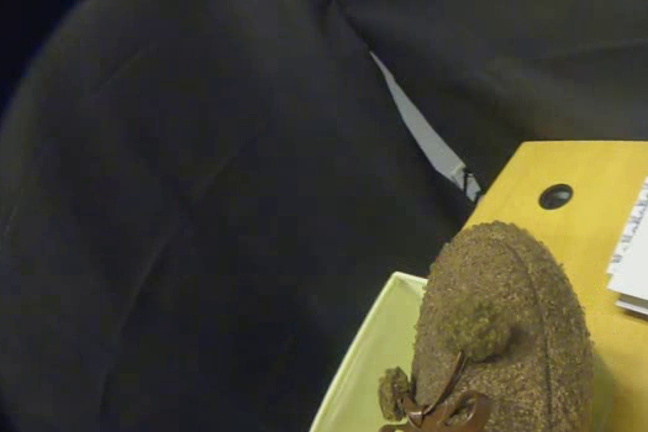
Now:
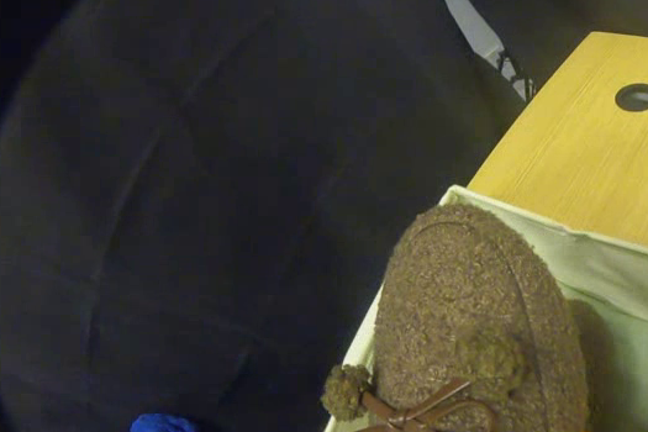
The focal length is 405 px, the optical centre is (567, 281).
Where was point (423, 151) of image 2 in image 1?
[398, 259]
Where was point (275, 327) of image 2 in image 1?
[273, 413]
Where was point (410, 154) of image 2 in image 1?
[386, 262]
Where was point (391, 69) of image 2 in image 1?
[364, 186]
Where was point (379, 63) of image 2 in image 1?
[353, 181]
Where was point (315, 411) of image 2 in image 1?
out of view
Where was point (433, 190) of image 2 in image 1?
hidden
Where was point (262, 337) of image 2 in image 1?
[260, 421]
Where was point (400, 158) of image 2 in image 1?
[378, 265]
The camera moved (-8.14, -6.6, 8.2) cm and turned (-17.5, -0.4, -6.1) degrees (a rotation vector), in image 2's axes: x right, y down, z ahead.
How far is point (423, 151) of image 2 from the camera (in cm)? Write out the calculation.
Match in image 1: (398, 259)
Lens distortion: too large to triangulate
Depth by eye ≈ 81.4 cm
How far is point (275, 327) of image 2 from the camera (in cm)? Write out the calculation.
Match in image 1: (273, 413)
Lens distortion: too large to triangulate
Depth by eye ≈ 71.5 cm
